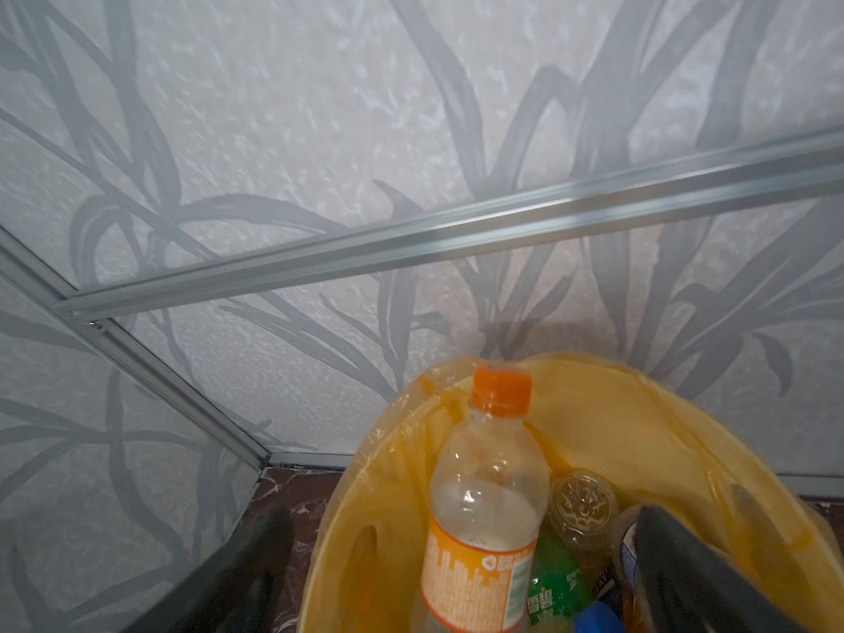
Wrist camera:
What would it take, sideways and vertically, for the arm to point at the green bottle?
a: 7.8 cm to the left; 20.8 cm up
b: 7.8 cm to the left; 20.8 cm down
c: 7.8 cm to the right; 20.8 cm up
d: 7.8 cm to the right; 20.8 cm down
d
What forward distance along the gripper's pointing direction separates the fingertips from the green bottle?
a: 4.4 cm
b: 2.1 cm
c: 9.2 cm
c
